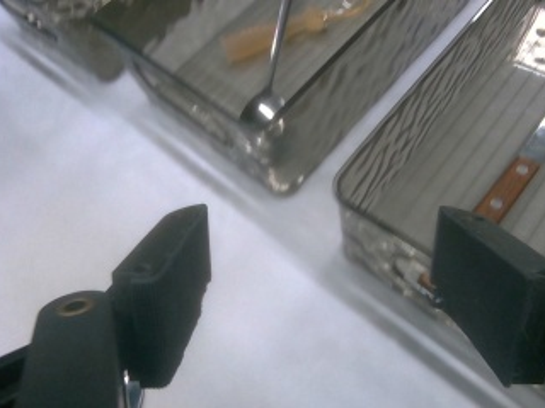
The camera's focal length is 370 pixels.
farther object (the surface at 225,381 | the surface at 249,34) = The surface at 249,34.
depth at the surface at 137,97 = 11.8 inches.
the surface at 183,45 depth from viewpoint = 11.5 inches.
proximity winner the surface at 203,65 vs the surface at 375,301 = The surface at 375,301.
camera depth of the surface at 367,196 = 7.8 inches.
